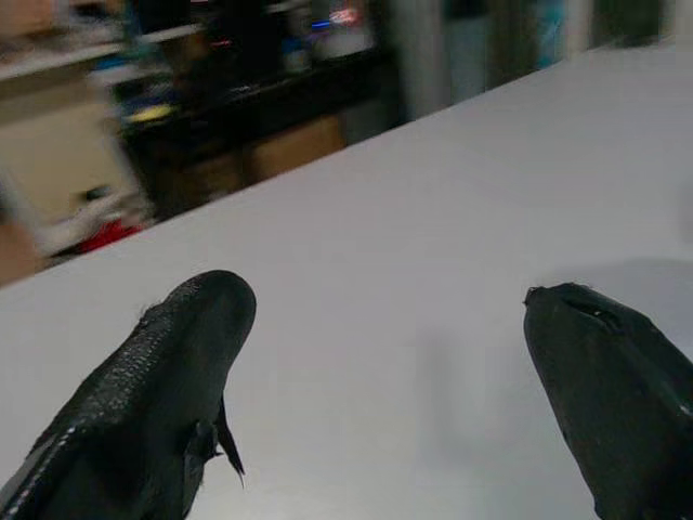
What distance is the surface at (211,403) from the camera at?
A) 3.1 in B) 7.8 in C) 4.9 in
A
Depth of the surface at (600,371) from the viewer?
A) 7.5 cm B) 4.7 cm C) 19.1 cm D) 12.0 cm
A
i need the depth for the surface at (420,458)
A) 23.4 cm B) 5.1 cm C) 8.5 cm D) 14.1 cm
A
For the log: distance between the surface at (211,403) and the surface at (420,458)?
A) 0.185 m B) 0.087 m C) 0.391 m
A
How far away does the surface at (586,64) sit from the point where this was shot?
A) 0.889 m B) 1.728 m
A
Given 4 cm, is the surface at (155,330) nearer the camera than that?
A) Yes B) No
B
